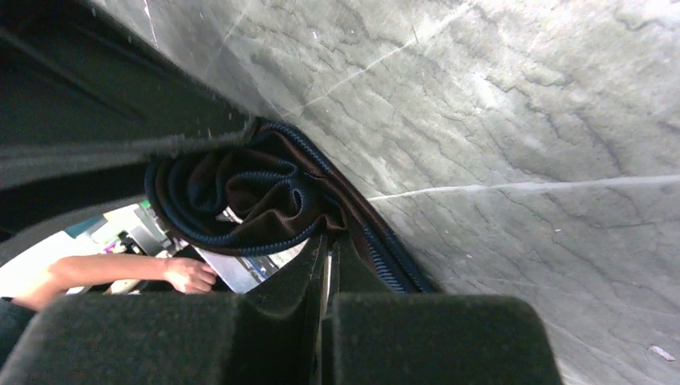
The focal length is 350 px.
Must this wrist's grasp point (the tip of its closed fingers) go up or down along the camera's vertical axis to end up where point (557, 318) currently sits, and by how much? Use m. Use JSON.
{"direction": "down", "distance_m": 0.017}

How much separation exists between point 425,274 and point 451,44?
90mm

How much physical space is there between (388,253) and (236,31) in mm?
98

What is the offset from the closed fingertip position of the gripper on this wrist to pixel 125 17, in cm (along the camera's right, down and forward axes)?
(-11.6, -11.4, 4.1)

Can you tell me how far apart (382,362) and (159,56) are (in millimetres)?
126

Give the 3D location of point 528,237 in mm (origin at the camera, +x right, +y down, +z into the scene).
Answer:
(46, 12, 87)

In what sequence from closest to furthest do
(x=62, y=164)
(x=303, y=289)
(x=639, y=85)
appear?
(x=639, y=85), (x=303, y=289), (x=62, y=164)

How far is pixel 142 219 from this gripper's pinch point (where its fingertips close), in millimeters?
1001

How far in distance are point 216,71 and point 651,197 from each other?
0.506 ft

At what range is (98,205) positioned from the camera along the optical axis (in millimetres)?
139

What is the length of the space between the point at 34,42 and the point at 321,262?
11.2cm

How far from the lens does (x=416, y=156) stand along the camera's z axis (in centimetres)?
9.7

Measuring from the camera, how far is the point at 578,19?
5.3 cm

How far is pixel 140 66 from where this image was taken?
117 mm

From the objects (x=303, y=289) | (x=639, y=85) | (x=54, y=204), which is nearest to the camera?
(x=639, y=85)

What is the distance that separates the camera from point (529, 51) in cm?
6.1

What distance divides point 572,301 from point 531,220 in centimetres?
2.7

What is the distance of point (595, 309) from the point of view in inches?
3.39

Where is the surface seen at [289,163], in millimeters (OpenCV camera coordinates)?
(-23, -11, 139)

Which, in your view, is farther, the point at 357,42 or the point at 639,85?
the point at 357,42

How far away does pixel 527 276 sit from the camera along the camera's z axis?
0.10 m

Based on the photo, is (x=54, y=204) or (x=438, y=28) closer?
(x=438, y=28)

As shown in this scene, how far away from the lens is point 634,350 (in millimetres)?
86

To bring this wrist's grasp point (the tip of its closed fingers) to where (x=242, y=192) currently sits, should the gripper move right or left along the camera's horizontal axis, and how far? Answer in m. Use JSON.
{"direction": "left", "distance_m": 0.037}

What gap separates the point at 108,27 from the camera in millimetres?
112

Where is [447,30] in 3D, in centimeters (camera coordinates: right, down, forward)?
(2.0, -3.2, 6.9)

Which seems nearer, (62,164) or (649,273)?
(649,273)
